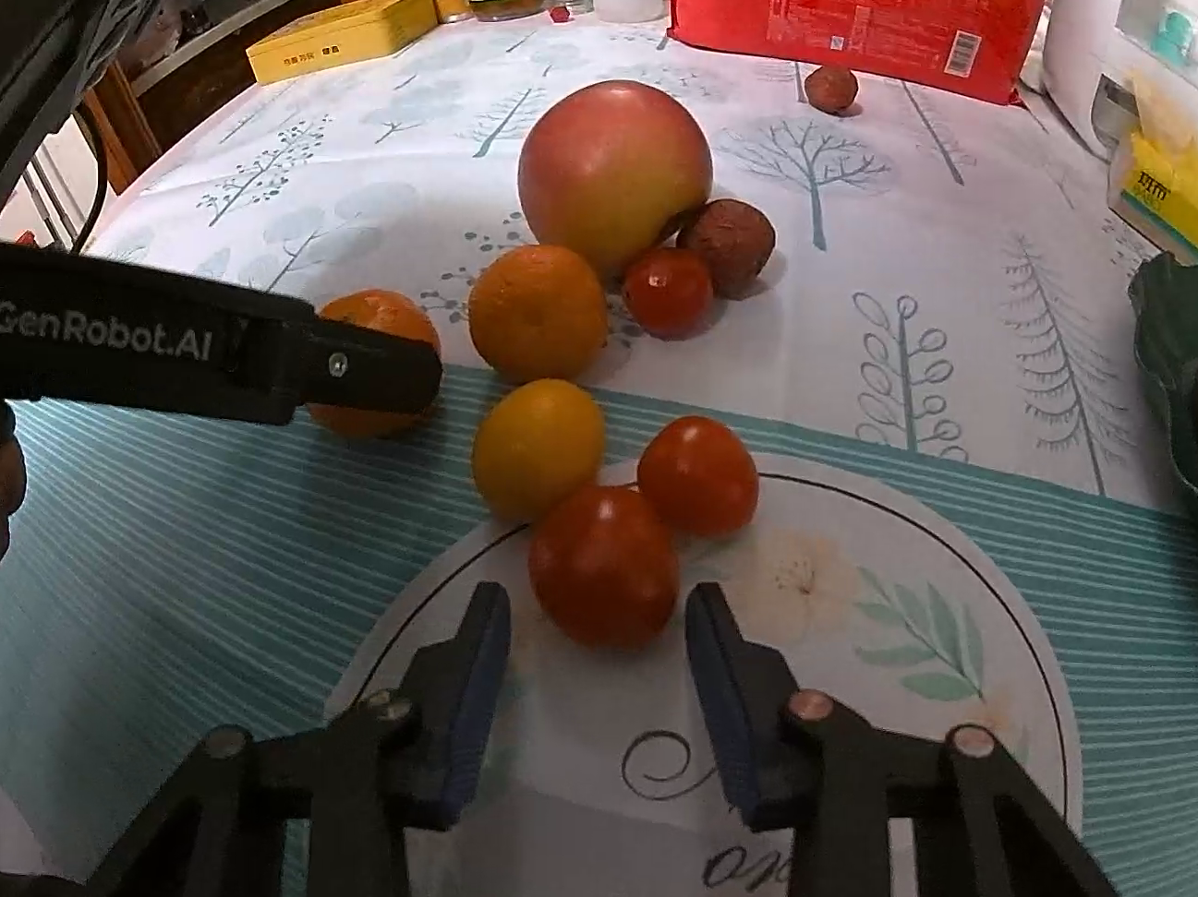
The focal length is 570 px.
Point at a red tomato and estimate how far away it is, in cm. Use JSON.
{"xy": [602, 558], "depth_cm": 11.3}
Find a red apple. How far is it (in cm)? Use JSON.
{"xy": [618, 159], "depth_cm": 14.9}
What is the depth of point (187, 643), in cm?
13.1
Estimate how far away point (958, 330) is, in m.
0.174
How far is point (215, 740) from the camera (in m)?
0.063
